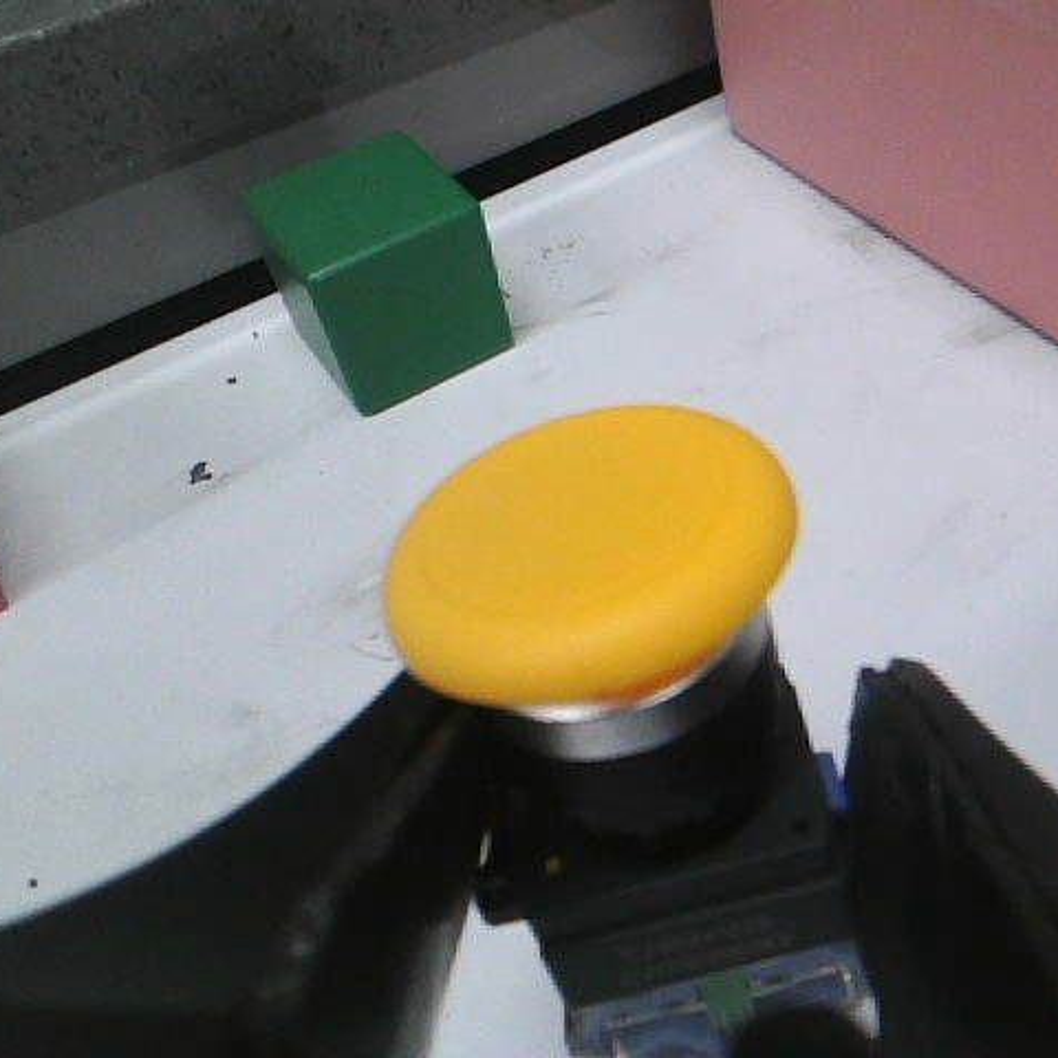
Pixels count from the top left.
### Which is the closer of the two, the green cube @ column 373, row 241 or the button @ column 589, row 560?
button

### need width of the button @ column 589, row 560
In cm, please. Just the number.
3.7

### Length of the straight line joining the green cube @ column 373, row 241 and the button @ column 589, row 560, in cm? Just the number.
19.8

